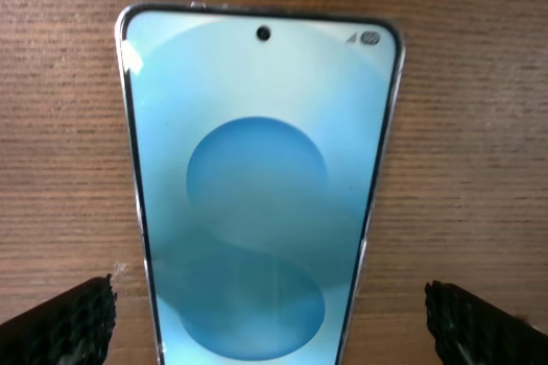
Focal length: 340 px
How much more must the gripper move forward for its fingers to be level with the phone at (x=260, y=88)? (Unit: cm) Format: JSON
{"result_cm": 2.4}
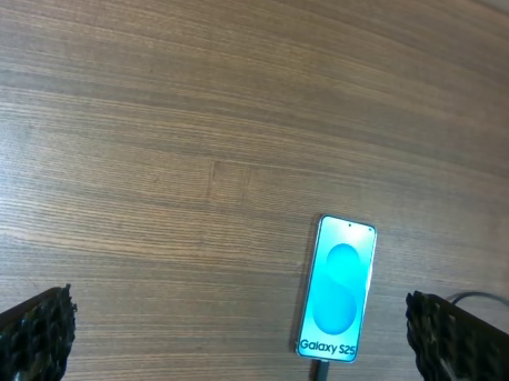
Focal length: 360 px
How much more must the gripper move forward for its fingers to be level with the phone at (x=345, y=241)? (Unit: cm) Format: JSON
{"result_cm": 25.1}
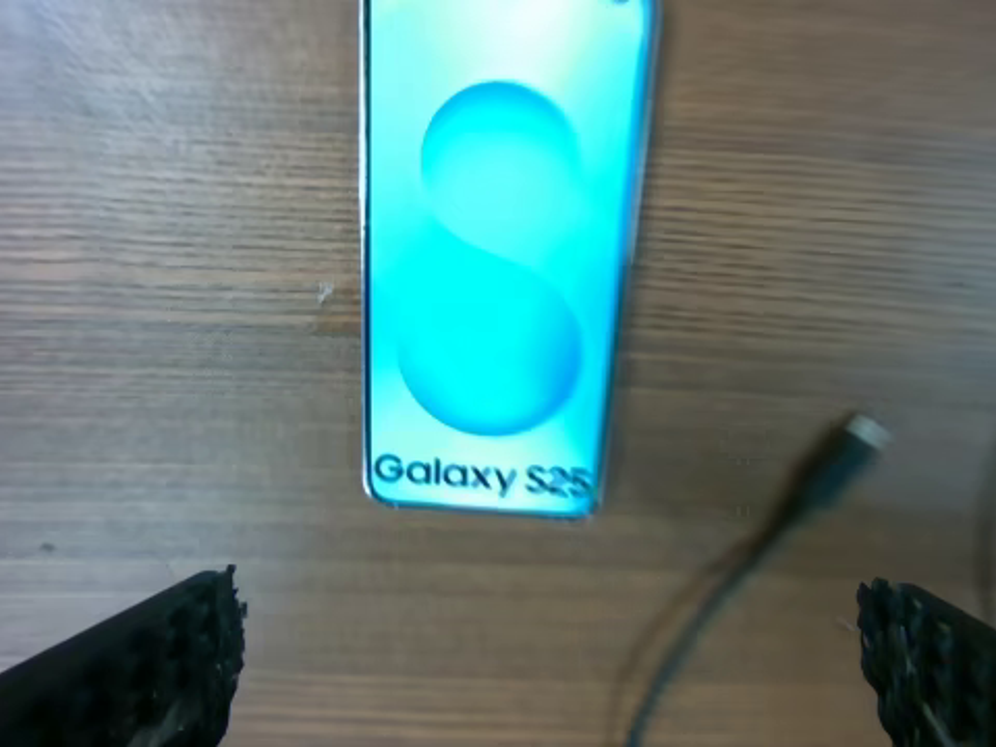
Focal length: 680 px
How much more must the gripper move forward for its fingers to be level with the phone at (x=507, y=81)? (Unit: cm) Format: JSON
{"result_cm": 11.4}
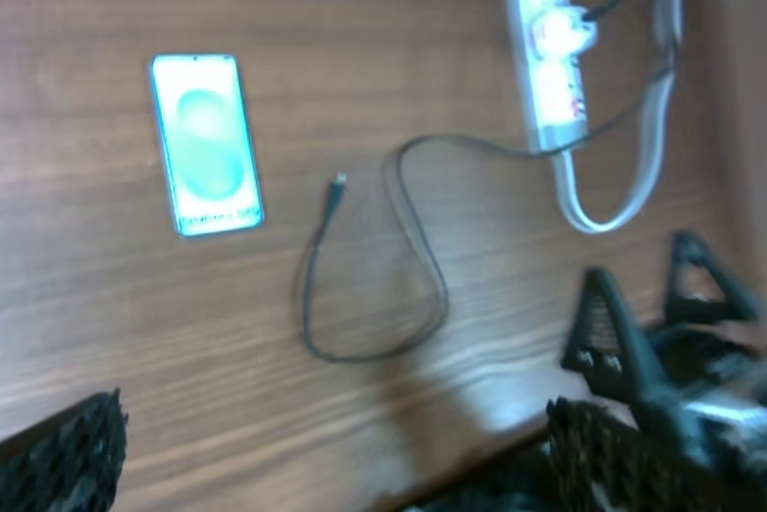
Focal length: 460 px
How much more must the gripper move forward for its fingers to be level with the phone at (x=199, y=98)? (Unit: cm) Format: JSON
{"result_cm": 33.5}
